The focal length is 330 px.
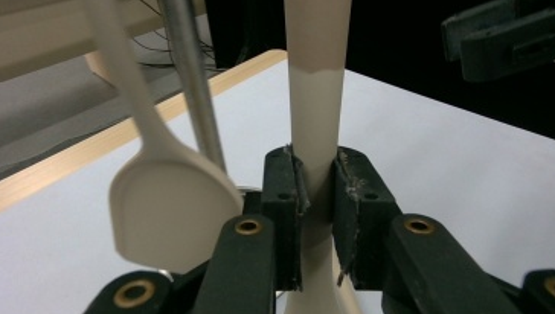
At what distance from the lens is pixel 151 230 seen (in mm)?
207

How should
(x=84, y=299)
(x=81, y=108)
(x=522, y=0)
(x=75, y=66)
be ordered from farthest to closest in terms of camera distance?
(x=75, y=66), (x=81, y=108), (x=84, y=299), (x=522, y=0)

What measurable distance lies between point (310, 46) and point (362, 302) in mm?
267

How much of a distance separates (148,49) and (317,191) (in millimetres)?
2166

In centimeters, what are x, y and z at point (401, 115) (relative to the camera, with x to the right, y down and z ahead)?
(18.0, -6.1, 47.3)

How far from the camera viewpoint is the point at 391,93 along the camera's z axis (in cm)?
51.4

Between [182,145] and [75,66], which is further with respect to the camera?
[75,66]

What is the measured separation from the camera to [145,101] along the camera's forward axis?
0.524 ft

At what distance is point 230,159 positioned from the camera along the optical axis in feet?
1.406

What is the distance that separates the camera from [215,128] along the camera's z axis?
233mm

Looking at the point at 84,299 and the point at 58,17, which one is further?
the point at 58,17

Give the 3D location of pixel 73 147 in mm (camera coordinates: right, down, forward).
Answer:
(-306, -15, 500)

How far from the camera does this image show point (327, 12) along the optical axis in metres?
0.067

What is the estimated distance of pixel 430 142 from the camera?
0.426 metres

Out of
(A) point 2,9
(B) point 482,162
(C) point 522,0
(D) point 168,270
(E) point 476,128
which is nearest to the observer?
(C) point 522,0

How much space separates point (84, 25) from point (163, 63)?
586mm

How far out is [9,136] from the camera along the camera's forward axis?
4.794ft

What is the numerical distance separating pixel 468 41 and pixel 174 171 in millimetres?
165

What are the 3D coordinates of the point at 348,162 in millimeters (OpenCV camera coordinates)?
(18, 1, 83)

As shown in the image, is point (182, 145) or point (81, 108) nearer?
point (182, 145)

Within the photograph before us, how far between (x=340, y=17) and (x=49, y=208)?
421 mm

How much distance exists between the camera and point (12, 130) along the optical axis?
4.920ft

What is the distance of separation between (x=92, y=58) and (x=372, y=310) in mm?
1949
